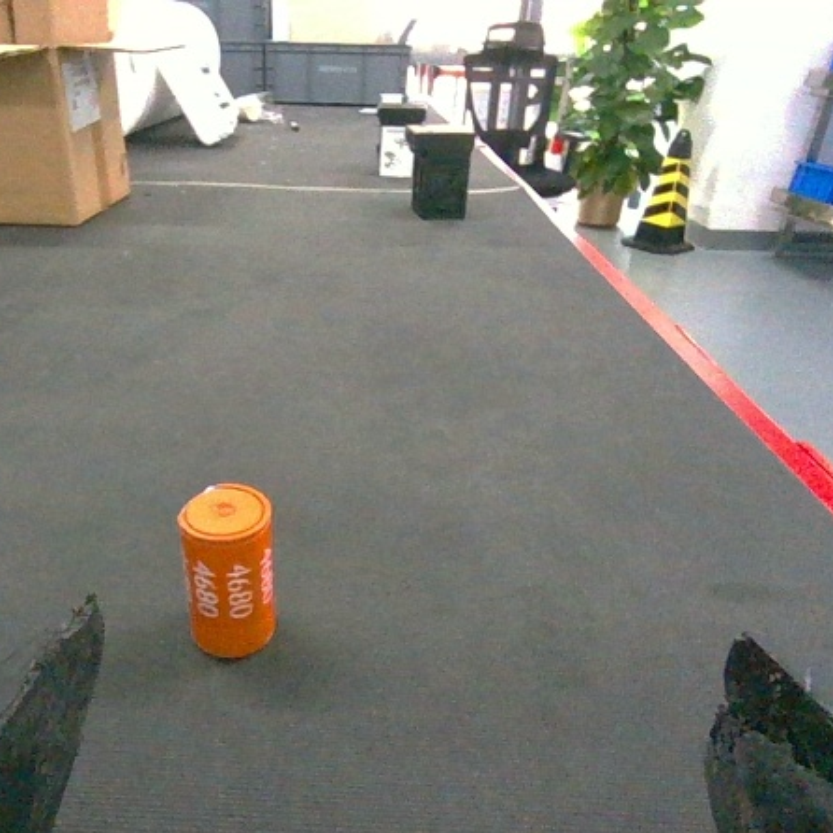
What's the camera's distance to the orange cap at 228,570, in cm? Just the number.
35.3

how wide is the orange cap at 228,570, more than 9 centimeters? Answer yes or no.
no

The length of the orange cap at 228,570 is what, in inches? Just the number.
3.5

